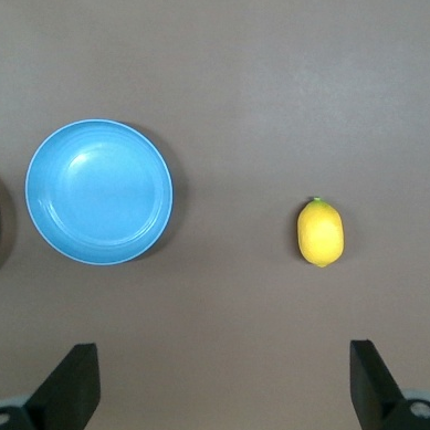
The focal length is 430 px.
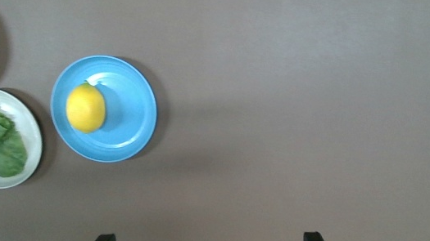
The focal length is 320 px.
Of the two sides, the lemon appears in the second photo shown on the left.
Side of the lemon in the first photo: right.
